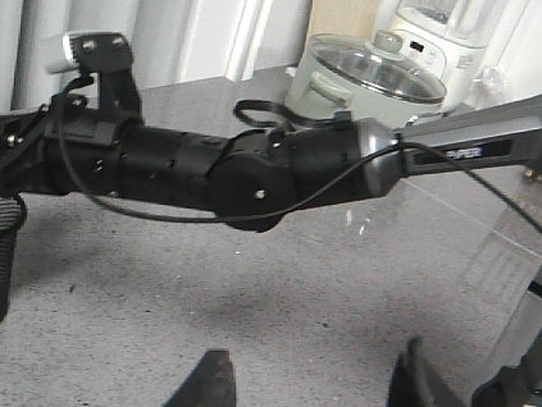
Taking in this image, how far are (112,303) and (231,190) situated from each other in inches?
8.83

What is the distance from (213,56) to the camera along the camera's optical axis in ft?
3.600

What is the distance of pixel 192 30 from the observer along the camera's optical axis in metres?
1.023

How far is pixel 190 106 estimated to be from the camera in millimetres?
994

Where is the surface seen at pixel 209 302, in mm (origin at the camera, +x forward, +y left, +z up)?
(625, 60, -98)

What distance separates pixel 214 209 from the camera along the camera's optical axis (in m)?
0.433

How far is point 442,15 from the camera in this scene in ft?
4.379

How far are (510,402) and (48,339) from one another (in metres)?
0.377

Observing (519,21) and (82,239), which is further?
(519,21)

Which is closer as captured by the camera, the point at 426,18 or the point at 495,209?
the point at 495,209

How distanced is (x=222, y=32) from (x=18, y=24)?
0.369m

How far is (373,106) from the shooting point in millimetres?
926

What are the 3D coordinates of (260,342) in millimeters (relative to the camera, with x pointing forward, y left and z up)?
(599, 10, -132)

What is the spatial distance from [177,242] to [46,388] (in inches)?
9.27

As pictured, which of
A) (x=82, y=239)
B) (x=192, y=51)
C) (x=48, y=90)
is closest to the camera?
(x=82, y=239)

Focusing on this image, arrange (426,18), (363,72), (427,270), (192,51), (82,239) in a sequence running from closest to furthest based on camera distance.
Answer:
(82,239), (427,270), (363,72), (192,51), (426,18)

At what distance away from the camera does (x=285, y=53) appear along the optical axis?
4.156ft

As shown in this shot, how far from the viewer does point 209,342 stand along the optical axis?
579mm

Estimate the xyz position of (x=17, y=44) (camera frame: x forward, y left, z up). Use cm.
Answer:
(81.3, 31.0, 19.6)

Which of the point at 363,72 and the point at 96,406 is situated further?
the point at 363,72

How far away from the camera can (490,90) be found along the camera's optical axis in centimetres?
143.1

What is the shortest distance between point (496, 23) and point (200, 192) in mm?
1110

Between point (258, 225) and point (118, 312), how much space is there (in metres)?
0.208
